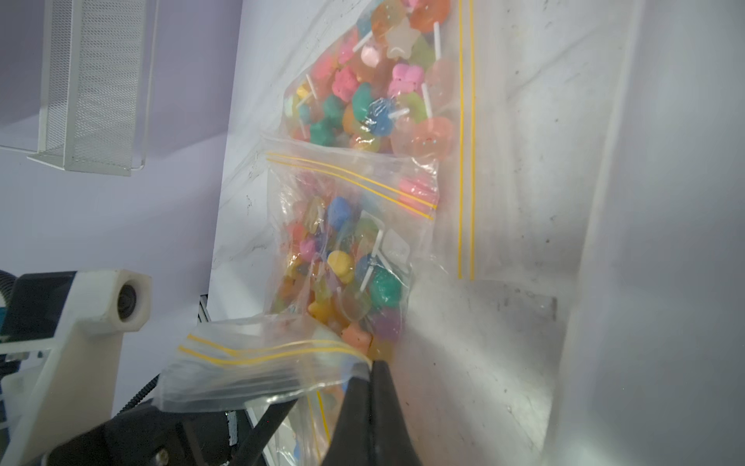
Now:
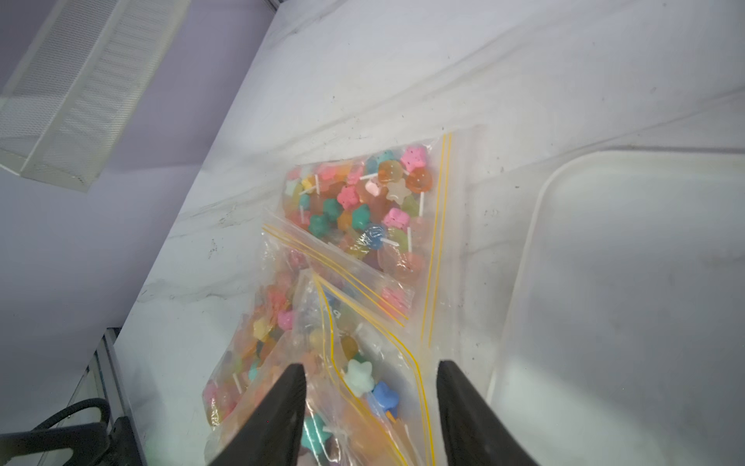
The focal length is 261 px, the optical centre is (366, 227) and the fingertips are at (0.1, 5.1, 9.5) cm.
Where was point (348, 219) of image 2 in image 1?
[351, 113]
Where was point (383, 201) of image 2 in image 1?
[386, 65]
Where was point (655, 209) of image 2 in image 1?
out of view
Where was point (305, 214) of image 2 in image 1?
[306, 128]
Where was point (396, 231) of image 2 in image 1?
[406, 96]
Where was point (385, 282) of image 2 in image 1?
[403, 170]
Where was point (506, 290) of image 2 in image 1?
[599, 119]
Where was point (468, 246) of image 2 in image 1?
[519, 74]
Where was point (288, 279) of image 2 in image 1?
[303, 207]
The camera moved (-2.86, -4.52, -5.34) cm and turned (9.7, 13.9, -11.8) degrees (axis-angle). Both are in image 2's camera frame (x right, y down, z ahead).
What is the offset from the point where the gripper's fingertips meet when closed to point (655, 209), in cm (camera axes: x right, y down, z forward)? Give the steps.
Same point in image 1: out of view, so can't triangulate
Depth ≈ 14.6 cm
Right of the camera ≈ 16.3 cm
Down from the camera ≈ -0.9 cm
Offset = (right, down, depth) - fingertips = (16.3, -0.9, 14.6) - (0.1, 5.1, 9.5) = (16.2, -6.0, 5.1) cm
Between the fingers? no
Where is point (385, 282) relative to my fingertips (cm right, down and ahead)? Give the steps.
Same point in image 1: (403, 170)
Lens distortion: small, but non-square pixels can throw off triangulation
Depth ≈ 21.3 cm
Right of the camera ≈ 1.5 cm
Down from the camera ≈ 4.2 cm
Offset = (right, down, depth) - fingertips = (1.5, 4.2, 21.3) - (0.1, 5.1, 9.5) = (1.4, -0.9, 11.8) cm
Between the fingers? no
